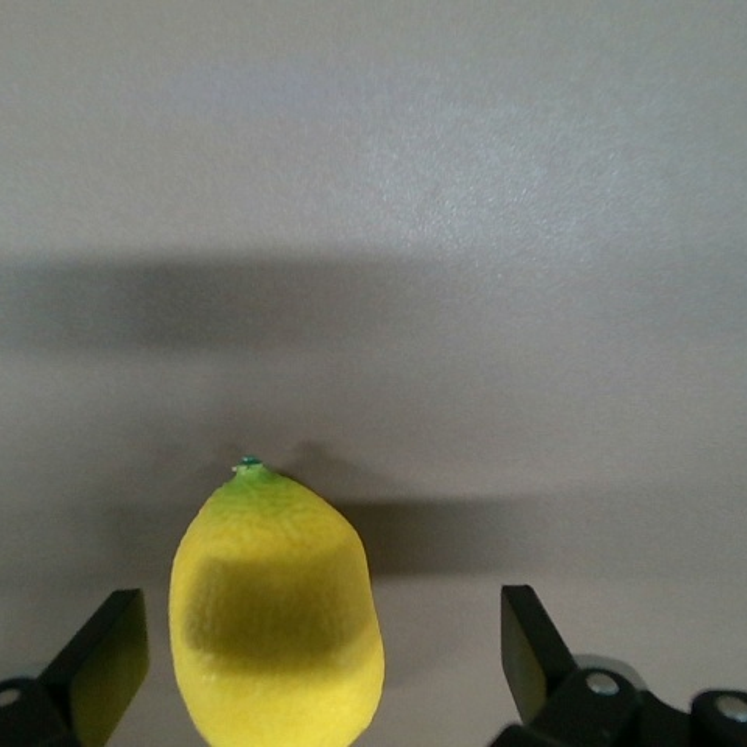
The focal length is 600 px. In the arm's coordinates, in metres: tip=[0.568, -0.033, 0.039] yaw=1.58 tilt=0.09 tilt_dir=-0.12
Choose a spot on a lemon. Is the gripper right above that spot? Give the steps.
Lemon: at (276, 615)
Where the gripper would land: (324, 595)
Error right in the image ≈ -0.012 m
Error up in the image ≈ 0.000 m
Image right, in the arm's axes = (cos(yaw), sin(yaw)) = (cos(1.58), sin(1.58)) = (-0.009, 1.000)
Image up, in the arm's axes = (-sin(yaw), cos(yaw)) = (-1.000, -0.009)
Move = error right × image right + error up × image up = -0.012 × (-0.009, 1.000) + 0.000 × (-1.000, -0.009) = (0.000, -0.012) m
Goal = tip + move = (0.568, -0.033) + (0.000, -0.012) = (0.568, -0.045) m
Distance to move = √(0.000² + (-0.012)²) = 0.012 m
Lined up (within 0.02 m)? 0.012 < 0.02, so yes
